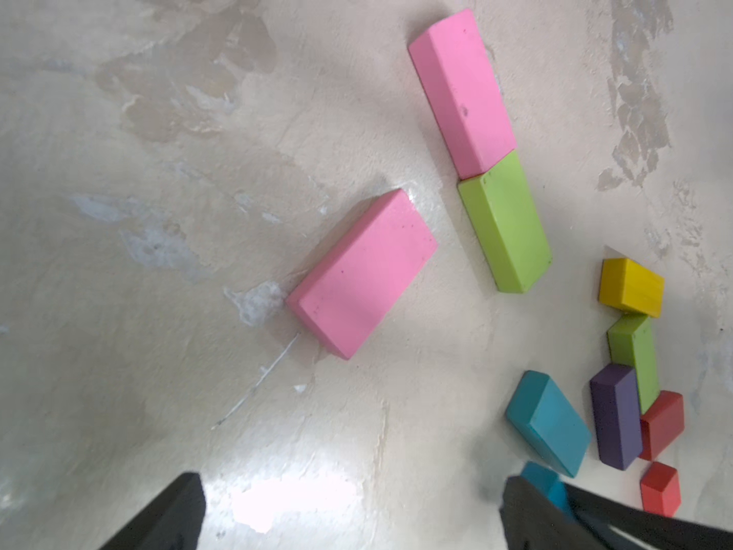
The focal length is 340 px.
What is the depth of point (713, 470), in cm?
34.0
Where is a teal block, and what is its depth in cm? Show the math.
Location: (541, 415)
Edge pixels: (528, 442), (571, 406)
Size in pixels = √((571 - 528)² + (442 - 406)²) = 56 px
Actual size ≈ 3.2 cm
Distance from the camera = focal length × actual size / size in pixels = 340 × 3.2 / 56 = 19.4 cm
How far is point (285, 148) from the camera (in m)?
0.123
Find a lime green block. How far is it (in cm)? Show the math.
Location: (497, 197)
Edge pixels: (487, 172), (530, 287)
Size in pixels = √((530 - 487)² + (287 - 172)²) = 123 px
Actual size ≈ 5.7 cm
Distance from the camera = focal length × actual size / size in pixels = 340 × 5.7 / 123 = 15.8 cm
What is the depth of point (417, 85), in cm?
14.9
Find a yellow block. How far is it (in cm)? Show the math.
Location: (630, 284)
Edge pixels: (627, 311), (637, 263)
Size in pixels = √((637 - 627)² + (311 - 263)²) = 49 px
Actual size ≈ 3.1 cm
Distance from the camera = focal length × actual size / size in pixels = 340 × 3.1 / 49 = 21.5 cm
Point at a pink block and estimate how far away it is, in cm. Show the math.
Location: (343, 299)
Edge pixels: (313, 333), (420, 216)
Size in pixels = √((420 - 313)² + (333 - 216)²) = 159 px
Actual size ≈ 5.9 cm
Distance from the camera = focal length × actual size / size in pixels = 340 × 5.9 / 159 = 12.6 cm
